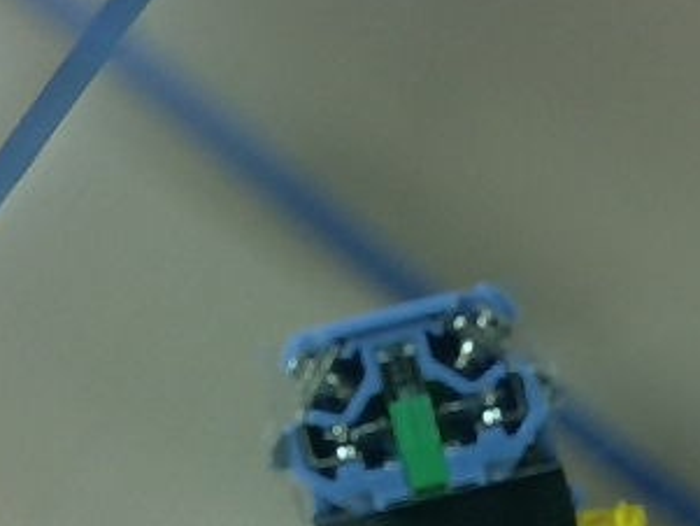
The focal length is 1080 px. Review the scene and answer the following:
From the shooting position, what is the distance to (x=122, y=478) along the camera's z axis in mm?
329

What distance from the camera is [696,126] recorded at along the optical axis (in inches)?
12.33

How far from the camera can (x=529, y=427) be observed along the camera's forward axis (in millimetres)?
141

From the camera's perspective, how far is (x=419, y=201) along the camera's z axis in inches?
12.62

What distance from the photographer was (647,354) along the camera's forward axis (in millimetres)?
315

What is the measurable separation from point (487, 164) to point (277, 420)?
99 mm

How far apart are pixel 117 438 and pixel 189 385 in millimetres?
28

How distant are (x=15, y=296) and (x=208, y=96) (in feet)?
0.274

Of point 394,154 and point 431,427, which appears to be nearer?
point 431,427

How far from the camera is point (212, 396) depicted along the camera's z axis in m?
0.327

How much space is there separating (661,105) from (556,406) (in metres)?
0.094

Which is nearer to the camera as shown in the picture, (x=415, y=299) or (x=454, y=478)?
(x=454, y=478)

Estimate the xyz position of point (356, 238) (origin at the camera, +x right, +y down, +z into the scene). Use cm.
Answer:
(0.2, -0.7, 32.2)

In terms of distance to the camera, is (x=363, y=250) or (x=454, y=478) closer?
(x=454, y=478)

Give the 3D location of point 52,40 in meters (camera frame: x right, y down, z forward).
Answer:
(-0.086, -0.064, 0.330)

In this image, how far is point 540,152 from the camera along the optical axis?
31.7 centimetres

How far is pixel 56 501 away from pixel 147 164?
0.348 feet

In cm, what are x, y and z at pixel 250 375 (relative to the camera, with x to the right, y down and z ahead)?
(-3.0, 3.4, 32.6)

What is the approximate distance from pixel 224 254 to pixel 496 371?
19.0 cm

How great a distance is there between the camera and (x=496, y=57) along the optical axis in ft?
1.043

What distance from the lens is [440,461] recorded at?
13.9cm
